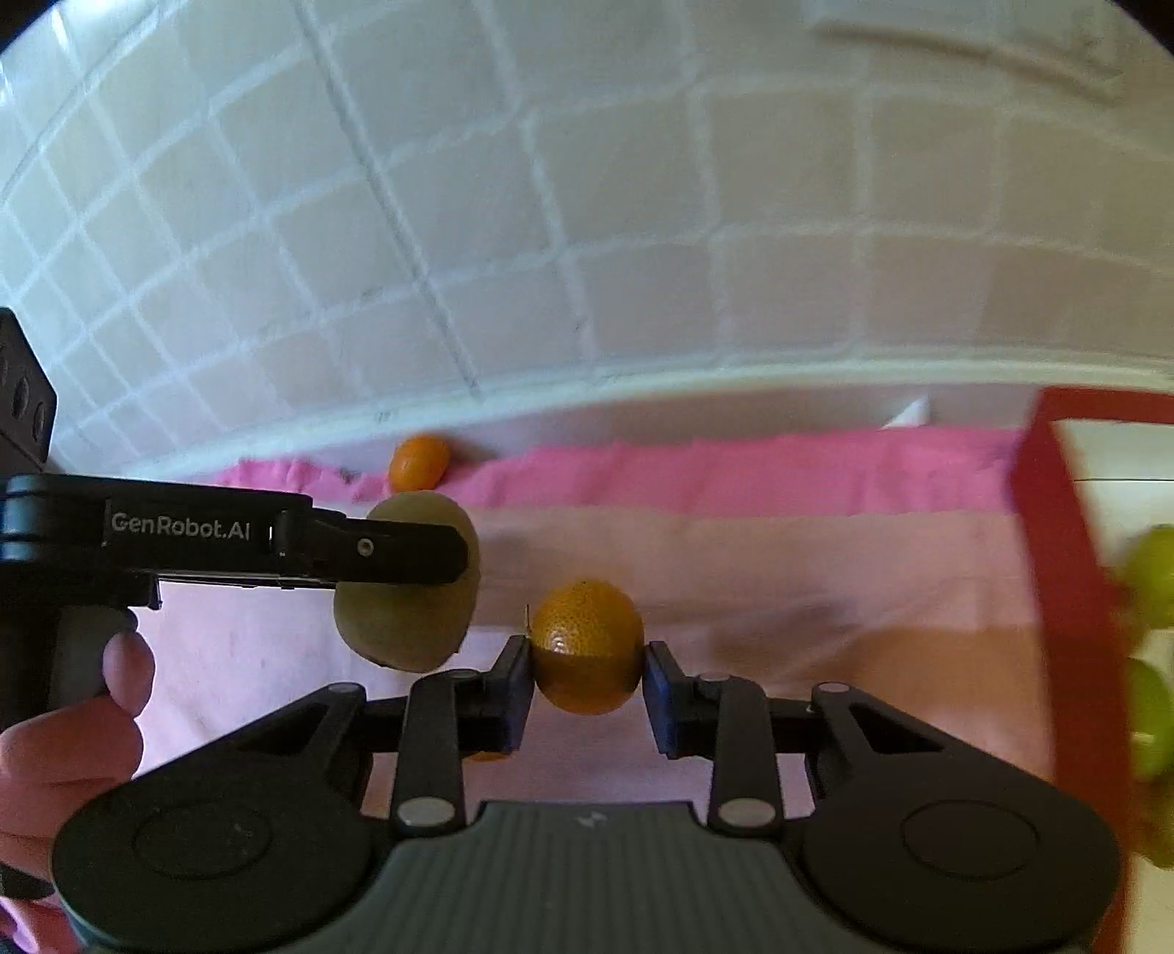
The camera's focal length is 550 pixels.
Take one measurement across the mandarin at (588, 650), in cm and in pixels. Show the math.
True size: about 3.3 cm
Endpoints: (576, 581), (600, 714)
Size in pixels = sqrt((600 - 576)^2 + (714 - 581)^2) = 135 px
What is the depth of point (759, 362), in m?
0.289
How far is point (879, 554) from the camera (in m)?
0.223
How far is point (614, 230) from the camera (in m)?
0.234
